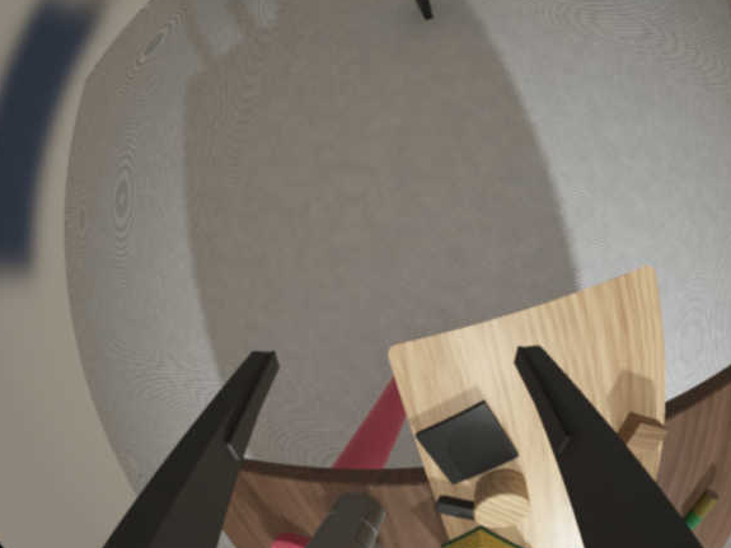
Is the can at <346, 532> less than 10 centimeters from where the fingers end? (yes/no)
no
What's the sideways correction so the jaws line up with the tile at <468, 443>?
6.0 centimeters right
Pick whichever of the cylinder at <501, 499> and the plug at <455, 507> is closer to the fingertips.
the cylinder
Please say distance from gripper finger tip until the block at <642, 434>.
23.7 centimeters
